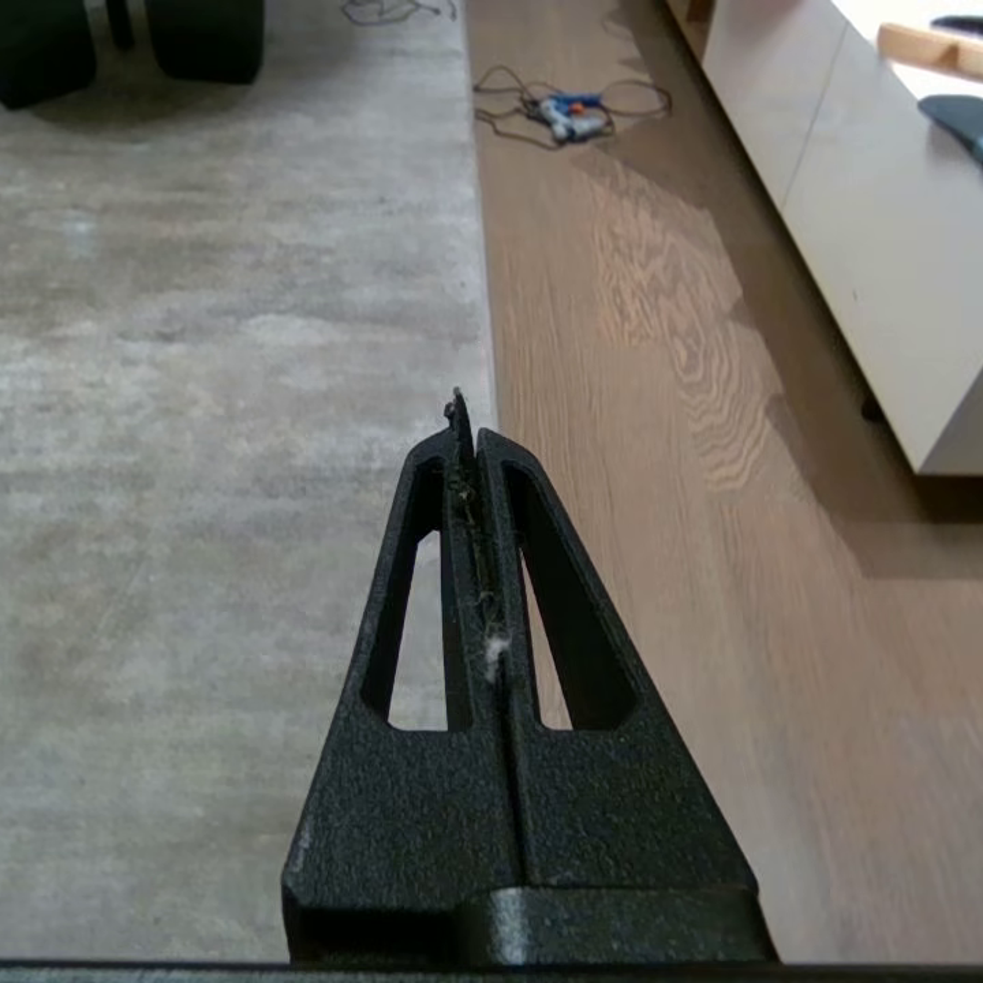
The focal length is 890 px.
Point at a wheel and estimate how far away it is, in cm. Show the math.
Pixel: (202, 52)
Endpoints: (150, 41), (262, 41)
Span in the image = 262 - 150 = 112 px
Physical span ~ 24.5 cm
Depth = focal length * physical span / span in the image = 890 * 24.5 / 112 = 194.7 cm
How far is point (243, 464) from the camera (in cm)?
117.0
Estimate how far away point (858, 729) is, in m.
0.922
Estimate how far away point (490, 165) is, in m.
1.699
